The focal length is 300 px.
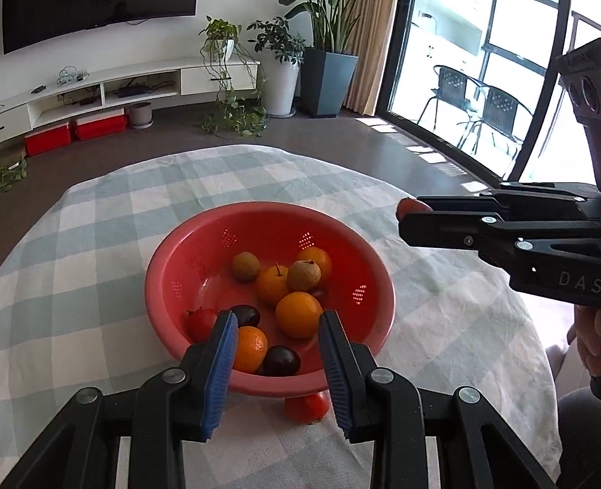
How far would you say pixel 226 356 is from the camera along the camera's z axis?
3.70 inches

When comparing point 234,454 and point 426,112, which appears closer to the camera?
point 234,454

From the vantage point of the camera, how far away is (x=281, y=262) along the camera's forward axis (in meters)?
0.303

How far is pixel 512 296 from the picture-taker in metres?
0.324

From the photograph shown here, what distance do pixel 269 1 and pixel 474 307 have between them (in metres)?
2.319

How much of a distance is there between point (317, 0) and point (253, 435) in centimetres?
241.1

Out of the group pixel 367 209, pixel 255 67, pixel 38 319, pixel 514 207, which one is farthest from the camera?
pixel 255 67

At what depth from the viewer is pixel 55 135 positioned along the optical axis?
1306 mm

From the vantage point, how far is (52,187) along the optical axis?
3.575 feet

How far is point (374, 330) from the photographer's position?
200 millimetres

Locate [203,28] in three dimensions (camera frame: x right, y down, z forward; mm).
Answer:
(-638, -1508, 1577)

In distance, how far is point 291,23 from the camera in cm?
184.7

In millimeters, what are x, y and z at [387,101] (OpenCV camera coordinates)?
(828, -1316, 2442)

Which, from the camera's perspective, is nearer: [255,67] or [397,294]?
[397,294]

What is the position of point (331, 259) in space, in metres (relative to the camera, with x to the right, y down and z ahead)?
(0.031, 0.014, 0.288)

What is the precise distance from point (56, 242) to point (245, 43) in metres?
2.052

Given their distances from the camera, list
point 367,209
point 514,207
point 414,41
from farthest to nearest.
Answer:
point 414,41, point 367,209, point 514,207

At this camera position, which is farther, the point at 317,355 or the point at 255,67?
the point at 255,67

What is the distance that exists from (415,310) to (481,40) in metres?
2.700

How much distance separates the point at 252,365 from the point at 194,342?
49 millimetres

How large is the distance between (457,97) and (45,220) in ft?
8.836

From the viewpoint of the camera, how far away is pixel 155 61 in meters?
1.572

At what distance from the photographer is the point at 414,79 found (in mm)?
2269
